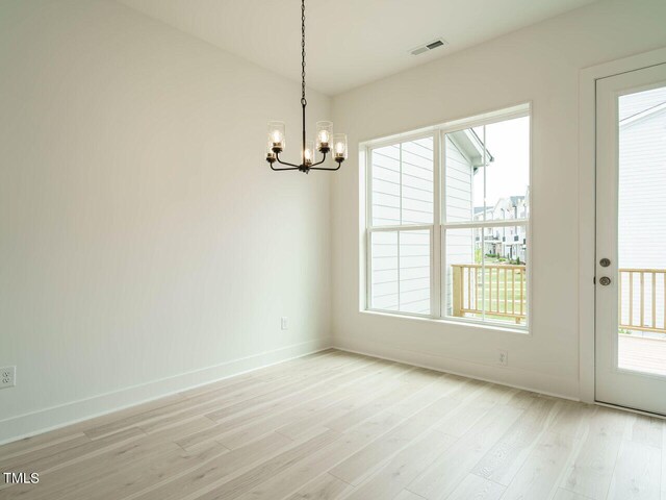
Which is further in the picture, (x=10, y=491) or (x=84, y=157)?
(x=84, y=157)

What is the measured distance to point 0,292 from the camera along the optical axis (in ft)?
7.64

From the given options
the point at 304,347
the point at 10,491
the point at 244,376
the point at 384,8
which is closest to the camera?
the point at 10,491

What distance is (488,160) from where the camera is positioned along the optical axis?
137 inches

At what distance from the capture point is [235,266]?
11.8 ft

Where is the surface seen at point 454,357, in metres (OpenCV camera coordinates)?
(1.14, 1.02, 3.54)

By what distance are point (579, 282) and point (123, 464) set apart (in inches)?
130

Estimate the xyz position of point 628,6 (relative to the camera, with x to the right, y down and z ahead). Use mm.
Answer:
(2083, -1715, 2646)

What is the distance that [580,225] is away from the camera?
2857 mm

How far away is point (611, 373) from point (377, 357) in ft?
6.81

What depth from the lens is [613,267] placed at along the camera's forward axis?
2.74m

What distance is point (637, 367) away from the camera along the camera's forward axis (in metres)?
2.65

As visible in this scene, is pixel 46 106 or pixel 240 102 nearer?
pixel 46 106

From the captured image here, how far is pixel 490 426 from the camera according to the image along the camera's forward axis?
2488 mm

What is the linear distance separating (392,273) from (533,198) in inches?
64.4

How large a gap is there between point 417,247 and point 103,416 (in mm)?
3114

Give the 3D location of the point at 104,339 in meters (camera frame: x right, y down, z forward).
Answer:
(-1.68, 0.66, 2.76)

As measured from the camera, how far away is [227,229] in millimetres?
3516

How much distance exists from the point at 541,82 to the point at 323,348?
3413 mm

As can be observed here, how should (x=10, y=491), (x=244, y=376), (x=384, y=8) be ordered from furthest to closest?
(x=244, y=376) > (x=384, y=8) > (x=10, y=491)

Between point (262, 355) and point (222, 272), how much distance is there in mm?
972

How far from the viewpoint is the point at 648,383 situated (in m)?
2.60
